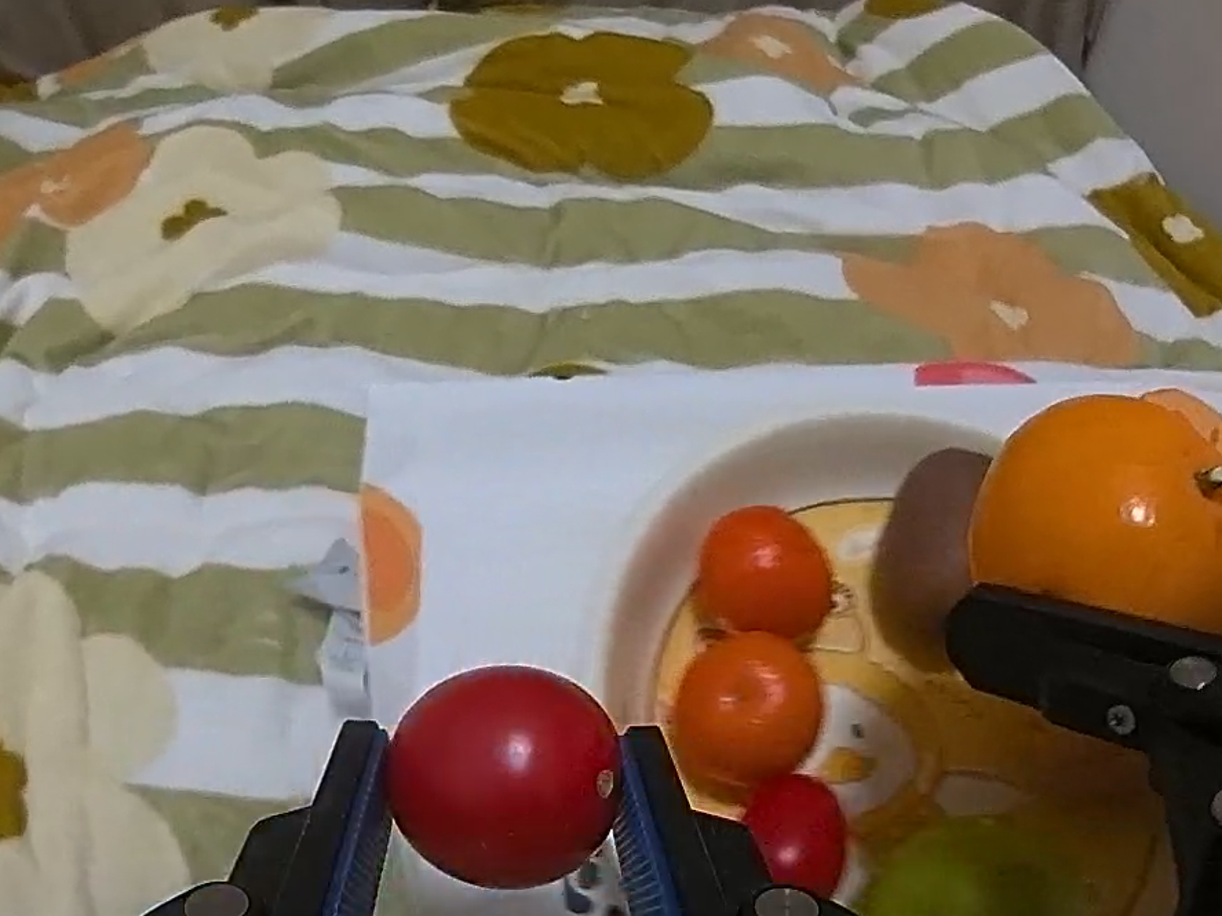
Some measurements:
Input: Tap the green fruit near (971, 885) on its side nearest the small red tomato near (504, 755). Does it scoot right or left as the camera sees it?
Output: right
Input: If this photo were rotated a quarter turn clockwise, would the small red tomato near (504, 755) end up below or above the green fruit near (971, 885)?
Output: above
